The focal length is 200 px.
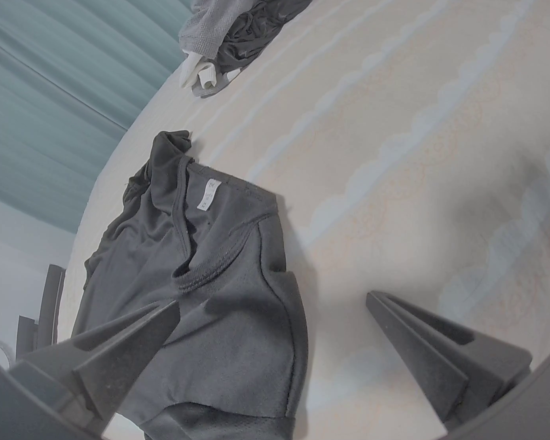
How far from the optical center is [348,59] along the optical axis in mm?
151

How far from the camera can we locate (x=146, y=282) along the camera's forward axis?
0.192m

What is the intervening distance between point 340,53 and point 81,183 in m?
2.342

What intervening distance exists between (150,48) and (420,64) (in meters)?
1.621

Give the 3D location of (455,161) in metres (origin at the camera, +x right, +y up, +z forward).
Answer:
(0.094, 0.028, 0.083)

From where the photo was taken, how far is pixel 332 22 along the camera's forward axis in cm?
19.0

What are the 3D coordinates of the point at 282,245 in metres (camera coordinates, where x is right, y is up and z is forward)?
(0.004, -0.015, 0.125)

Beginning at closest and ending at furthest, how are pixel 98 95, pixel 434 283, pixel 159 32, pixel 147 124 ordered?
pixel 434 283, pixel 147 124, pixel 159 32, pixel 98 95

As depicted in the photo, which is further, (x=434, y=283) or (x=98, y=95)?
(x=98, y=95)

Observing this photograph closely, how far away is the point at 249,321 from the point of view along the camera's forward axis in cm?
11.4

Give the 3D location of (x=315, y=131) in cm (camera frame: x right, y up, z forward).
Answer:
(3.1, 6.6, 14.5)

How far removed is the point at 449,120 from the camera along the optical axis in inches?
3.49

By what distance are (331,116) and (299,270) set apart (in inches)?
4.44

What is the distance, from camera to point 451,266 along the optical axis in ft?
0.240

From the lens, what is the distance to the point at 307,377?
92mm

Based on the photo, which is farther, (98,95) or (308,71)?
(98,95)

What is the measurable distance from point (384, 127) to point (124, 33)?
1.678 metres

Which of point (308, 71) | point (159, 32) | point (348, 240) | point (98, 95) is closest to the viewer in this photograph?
point (348, 240)

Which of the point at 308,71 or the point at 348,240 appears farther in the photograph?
the point at 308,71

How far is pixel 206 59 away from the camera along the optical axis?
0.840 feet

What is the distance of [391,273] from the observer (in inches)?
3.48

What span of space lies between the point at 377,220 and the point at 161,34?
5.406 feet

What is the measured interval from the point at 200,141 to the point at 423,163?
257mm
